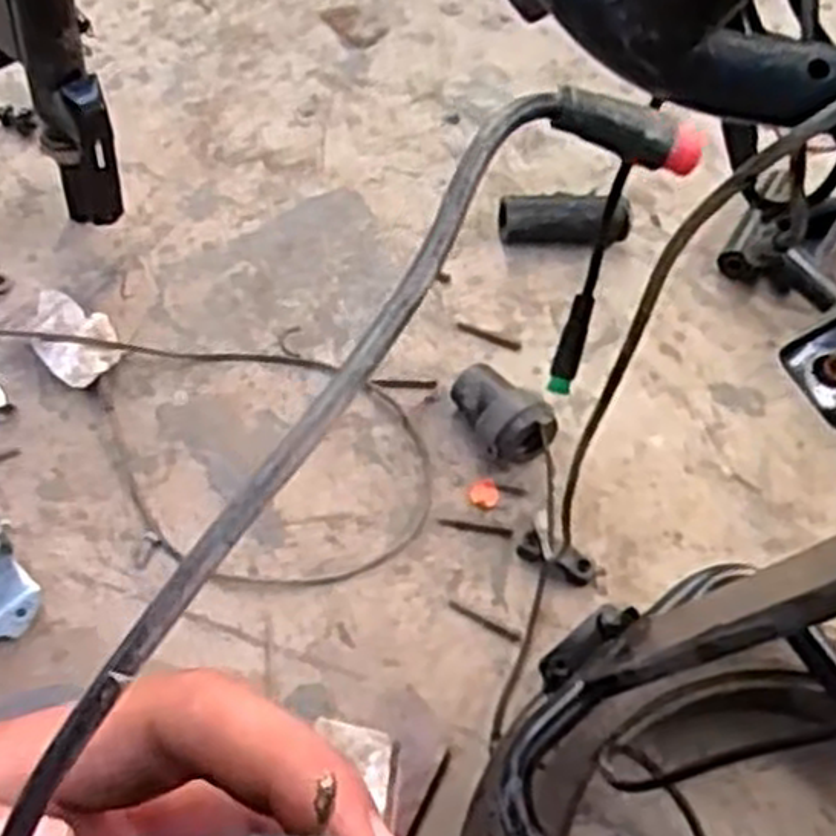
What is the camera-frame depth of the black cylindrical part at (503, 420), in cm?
75.1
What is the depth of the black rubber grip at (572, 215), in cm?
85.6
